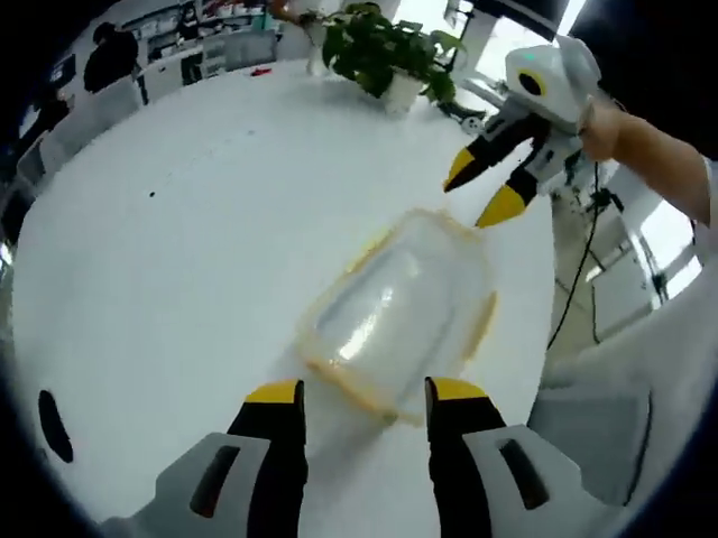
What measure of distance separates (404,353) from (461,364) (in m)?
0.069

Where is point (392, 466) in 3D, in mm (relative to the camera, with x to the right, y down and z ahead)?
(24, 176, 157)

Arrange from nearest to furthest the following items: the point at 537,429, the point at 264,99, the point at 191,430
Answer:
the point at 191,430 → the point at 537,429 → the point at 264,99

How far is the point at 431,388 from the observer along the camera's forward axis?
0.316 feet

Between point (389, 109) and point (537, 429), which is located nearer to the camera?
point (537, 429)

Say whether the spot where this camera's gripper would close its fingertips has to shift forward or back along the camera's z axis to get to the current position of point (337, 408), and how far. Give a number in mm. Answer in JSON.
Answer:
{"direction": "forward", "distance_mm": 53}

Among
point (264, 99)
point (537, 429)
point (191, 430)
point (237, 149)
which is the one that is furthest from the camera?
point (264, 99)

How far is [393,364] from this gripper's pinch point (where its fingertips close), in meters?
0.098

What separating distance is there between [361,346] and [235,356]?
116 mm

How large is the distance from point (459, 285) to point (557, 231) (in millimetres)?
2905

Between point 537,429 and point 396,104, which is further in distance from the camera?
point 396,104

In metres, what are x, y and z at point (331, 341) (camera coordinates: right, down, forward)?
(-0.030, 0.064, 0.207)

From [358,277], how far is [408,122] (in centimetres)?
46.5

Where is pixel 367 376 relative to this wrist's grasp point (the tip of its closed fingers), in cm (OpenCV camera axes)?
(0.5, 4.5, 7.4)

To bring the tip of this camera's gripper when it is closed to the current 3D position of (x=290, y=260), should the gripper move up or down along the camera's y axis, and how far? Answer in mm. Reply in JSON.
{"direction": "up", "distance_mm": 60}

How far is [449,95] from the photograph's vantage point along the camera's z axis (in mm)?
451

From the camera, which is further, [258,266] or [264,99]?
[264,99]

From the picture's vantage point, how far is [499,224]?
14.71 inches

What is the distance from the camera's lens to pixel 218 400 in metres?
0.150

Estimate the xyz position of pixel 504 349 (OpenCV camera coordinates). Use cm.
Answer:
(17.3, 9.8, 24.7)

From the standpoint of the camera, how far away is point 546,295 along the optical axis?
319 mm

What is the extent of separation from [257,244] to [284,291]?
6.3cm

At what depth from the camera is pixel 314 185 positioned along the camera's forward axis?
30.2 centimetres

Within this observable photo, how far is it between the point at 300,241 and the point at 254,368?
140 millimetres

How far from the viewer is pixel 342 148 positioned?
1.195 ft

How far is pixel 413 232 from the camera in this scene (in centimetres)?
30.1

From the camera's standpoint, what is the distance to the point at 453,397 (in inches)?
3.26
